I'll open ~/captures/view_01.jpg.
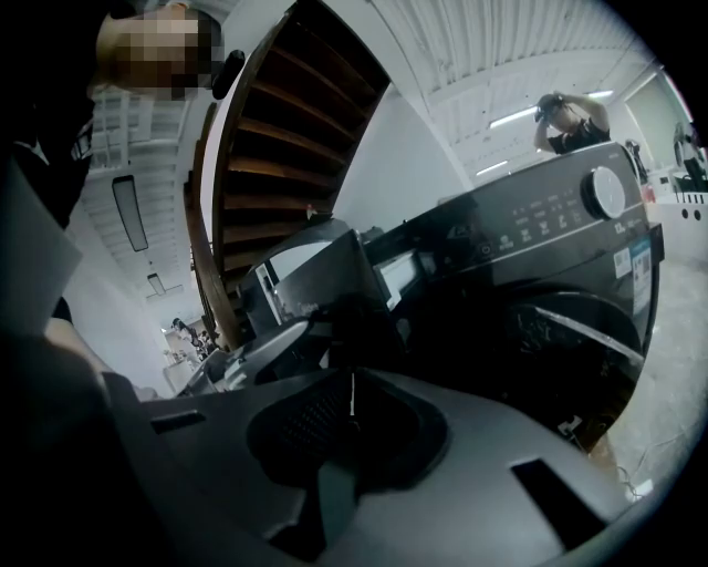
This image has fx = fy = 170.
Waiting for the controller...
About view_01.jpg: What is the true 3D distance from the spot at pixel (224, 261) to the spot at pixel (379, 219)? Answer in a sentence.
Measured point to point, the spot at pixel (224, 261) and the spot at pixel (379, 219) are 1.56 m apart.
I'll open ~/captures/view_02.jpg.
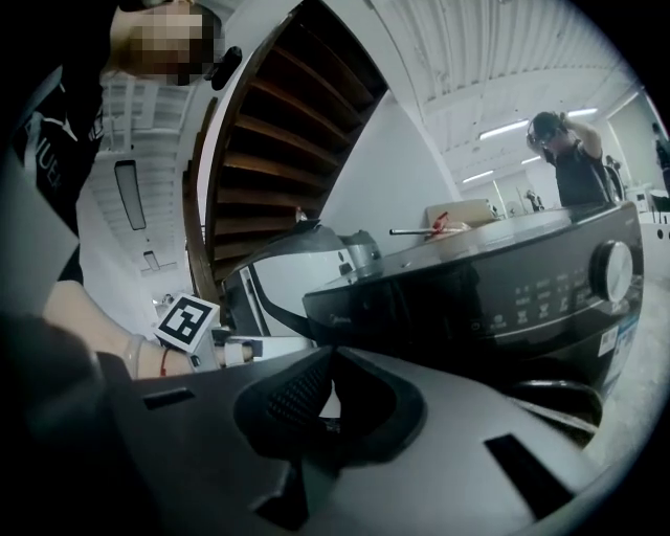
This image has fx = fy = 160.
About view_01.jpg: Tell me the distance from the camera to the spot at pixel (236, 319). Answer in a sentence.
Measured from the camera, the spot at pixel (236, 319) is 1.26 m away.
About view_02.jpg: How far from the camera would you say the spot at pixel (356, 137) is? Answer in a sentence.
The distance from the camera to the spot at pixel (356, 137) comes out to 1.44 m.
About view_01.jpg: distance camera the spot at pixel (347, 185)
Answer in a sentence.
The depth of the spot at pixel (347, 185) is 1.71 m.
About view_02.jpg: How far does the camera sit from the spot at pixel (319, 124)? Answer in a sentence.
The distance from the camera to the spot at pixel (319, 124) is 1.09 m.
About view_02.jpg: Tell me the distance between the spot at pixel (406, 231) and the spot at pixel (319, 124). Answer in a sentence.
The vector from the spot at pixel (406, 231) to the spot at pixel (319, 124) has a length of 1.22 m.
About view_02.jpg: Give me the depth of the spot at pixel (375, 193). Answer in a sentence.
In camera coordinates, the spot at pixel (375, 193) has a depth of 1.55 m.
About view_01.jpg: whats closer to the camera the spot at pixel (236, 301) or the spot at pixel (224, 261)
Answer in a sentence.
From the camera's viewpoint, the closer of the spot at pixel (236, 301) and the spot at pixel (224, 261) is the spot at pixel (224, 261).
